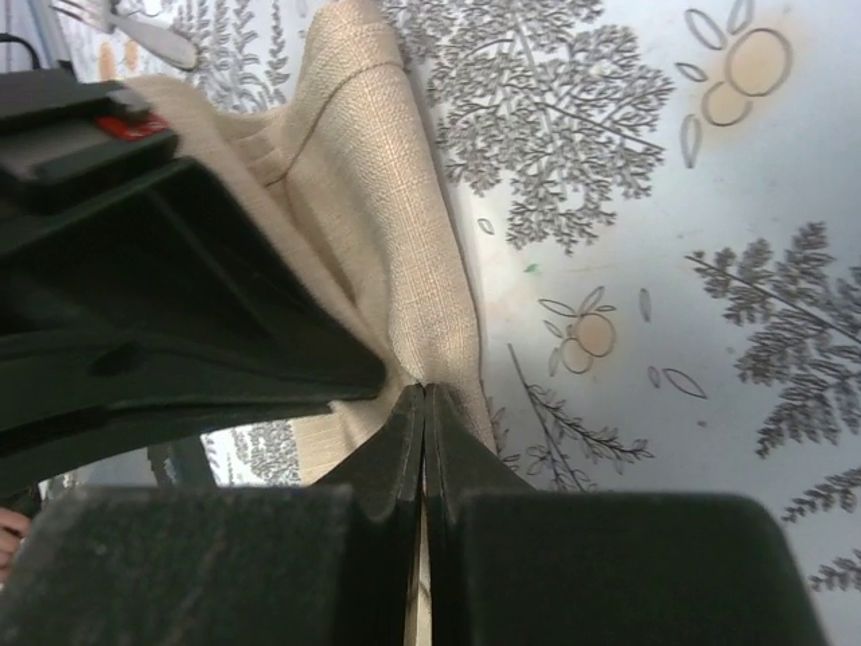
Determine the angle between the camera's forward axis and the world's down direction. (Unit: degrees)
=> Roughly 47 degrees
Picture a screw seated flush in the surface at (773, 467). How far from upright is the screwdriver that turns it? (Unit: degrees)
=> Roughly 0 degrees
